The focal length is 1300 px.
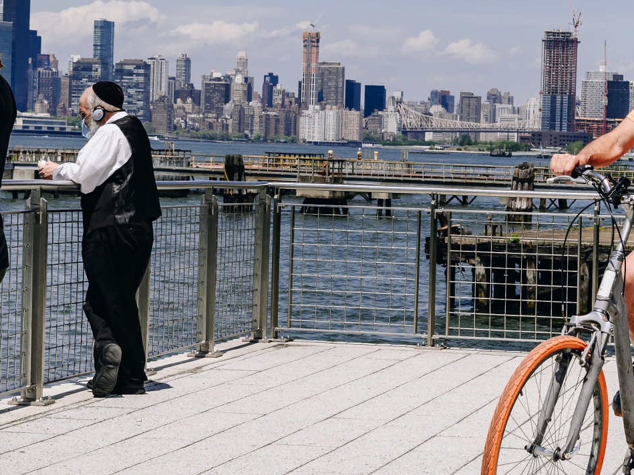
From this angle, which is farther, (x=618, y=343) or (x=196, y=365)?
(x=196, y=365)

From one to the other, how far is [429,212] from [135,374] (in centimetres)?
308

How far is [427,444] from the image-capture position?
6.46 m

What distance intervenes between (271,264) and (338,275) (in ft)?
1.90

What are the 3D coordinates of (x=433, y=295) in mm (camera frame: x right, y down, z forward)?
(910, 455, 10072)

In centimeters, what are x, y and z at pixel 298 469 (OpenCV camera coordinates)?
(-8, 105, 583)

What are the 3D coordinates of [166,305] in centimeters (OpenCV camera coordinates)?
(-101, 46, 881)

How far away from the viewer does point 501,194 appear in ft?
30.3

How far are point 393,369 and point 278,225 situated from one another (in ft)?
5.45

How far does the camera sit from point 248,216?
32.4 feet

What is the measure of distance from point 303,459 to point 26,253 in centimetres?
203

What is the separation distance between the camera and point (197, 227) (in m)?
9.13

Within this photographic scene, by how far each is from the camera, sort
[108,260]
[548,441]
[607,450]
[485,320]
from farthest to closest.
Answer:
[485,320], [108,260], [607,450], [548,441]

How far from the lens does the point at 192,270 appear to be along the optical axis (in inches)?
361

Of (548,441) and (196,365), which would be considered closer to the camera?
(548,441)

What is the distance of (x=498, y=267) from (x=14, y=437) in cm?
459

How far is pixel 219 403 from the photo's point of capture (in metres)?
7.52

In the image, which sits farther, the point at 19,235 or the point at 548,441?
the point at 19,235

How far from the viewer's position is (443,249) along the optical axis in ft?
37.5

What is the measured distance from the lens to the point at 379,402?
7.70m

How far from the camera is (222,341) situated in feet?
32.4

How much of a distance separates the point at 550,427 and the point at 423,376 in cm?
456

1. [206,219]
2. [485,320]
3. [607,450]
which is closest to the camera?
[607,450]
